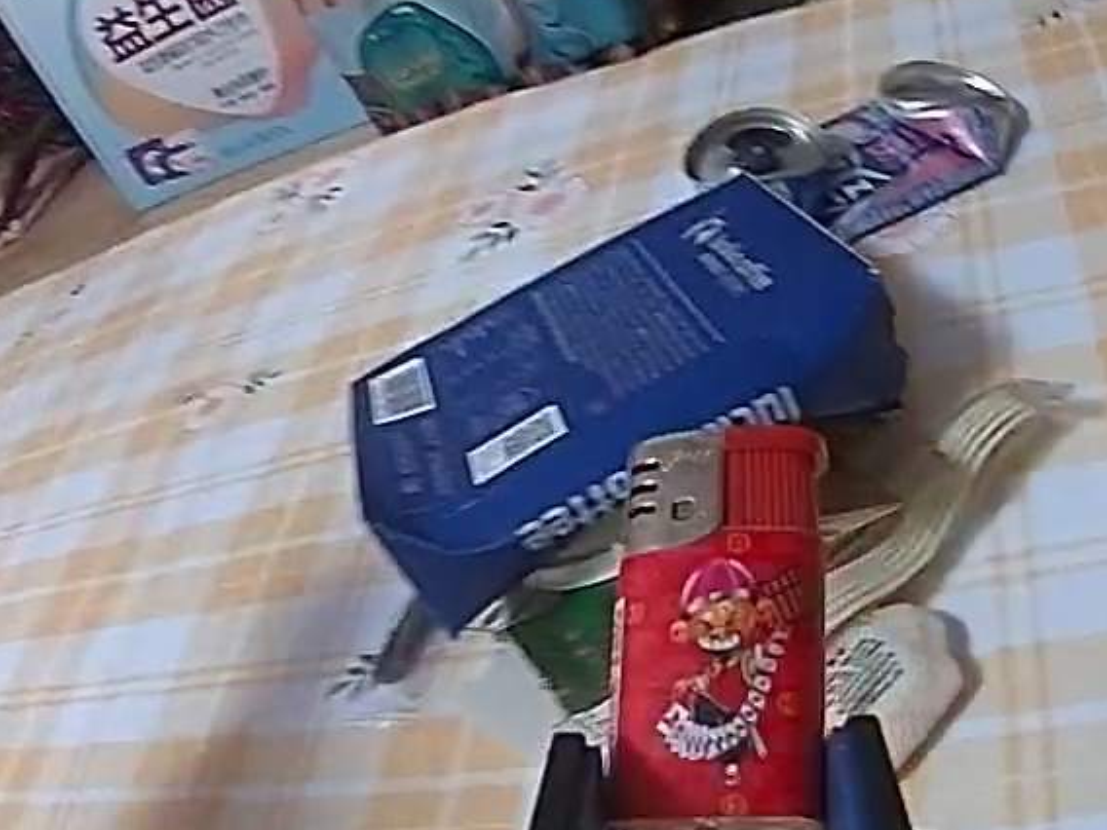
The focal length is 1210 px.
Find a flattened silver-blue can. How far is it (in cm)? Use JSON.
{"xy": [887, 143], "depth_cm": 43.9}
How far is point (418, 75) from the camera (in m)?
0.660
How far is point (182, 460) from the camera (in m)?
0.488
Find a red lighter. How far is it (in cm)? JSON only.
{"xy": [722, 669], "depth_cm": 12.7}
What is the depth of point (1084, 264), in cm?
36.8
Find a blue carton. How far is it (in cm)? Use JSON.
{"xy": [614, 377], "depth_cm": 32.5}
